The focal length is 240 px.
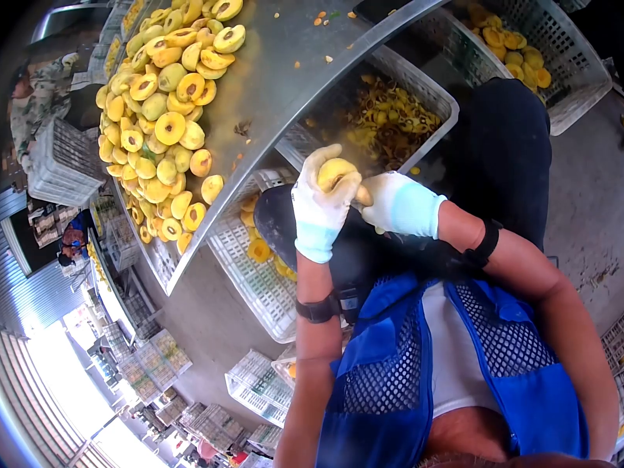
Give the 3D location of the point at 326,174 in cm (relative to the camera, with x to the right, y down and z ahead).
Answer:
(1.8, -7.9, 31.3)

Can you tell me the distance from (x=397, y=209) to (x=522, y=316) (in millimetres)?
206

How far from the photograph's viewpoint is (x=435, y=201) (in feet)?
0.869

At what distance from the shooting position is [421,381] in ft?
0.597

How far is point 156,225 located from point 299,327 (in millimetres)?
575

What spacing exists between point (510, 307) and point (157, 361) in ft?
8.854

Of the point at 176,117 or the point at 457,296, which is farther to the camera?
the point at 176,117

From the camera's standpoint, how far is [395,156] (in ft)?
2.062

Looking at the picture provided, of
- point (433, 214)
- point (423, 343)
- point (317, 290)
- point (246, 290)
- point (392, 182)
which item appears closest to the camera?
point (423, 343)

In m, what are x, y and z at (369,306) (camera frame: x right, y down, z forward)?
(0.100, 0.126, 0.398)

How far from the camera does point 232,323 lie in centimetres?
142.8

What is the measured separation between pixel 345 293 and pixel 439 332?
0.152m

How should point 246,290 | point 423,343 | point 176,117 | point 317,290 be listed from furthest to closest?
1. point 246,290
2. point 176,117
3. point 317,290
4. point 423,343

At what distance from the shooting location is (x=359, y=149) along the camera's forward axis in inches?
27.23

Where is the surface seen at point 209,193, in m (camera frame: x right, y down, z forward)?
(-0.234, -0.092, 0.504)

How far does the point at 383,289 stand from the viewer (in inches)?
15.33

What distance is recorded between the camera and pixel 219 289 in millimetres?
1361

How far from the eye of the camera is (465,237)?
24.5 centimetres

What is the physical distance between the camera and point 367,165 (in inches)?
27.52

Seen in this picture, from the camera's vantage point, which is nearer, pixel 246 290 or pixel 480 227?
pixel 480 227

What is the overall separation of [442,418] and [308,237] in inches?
10.43

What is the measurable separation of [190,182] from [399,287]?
58.2 centimetres

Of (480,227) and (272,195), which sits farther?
(272,195)
